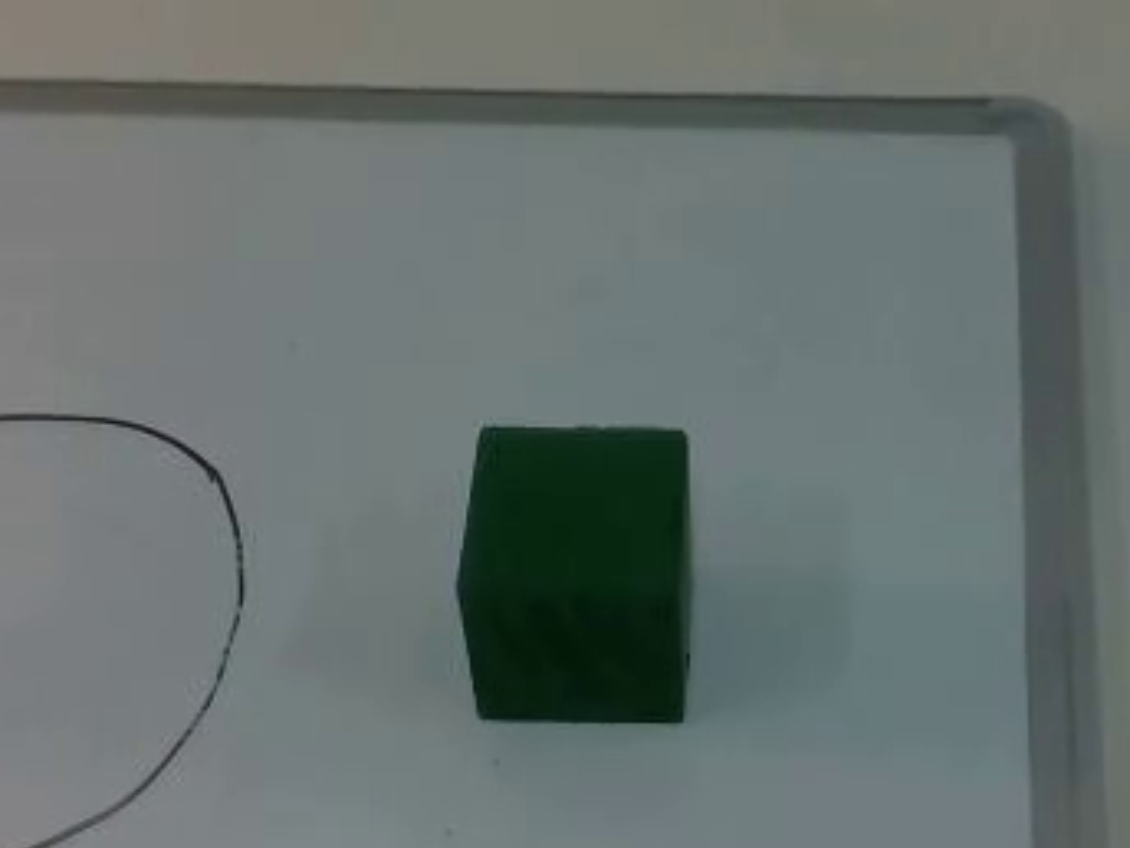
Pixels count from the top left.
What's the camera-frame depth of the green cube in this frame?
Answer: It's 17.6 inches away.
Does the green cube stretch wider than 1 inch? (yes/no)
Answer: yes
